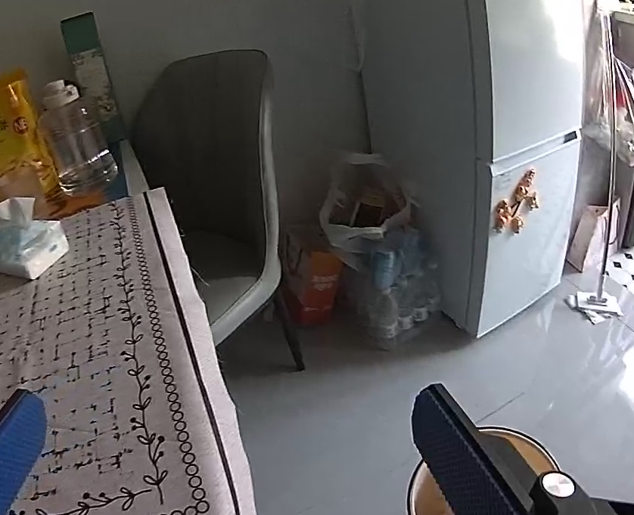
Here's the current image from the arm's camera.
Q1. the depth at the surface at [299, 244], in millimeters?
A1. approx. 1450 mm

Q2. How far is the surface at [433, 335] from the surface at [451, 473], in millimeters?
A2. approx. 1386 mm

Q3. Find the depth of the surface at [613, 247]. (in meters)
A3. approx. 1.579 m

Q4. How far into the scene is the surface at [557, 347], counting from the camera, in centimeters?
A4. approx. 130.4 cm

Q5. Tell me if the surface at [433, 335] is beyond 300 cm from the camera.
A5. no

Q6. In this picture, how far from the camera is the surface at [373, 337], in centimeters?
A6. approx. 142.5 cm

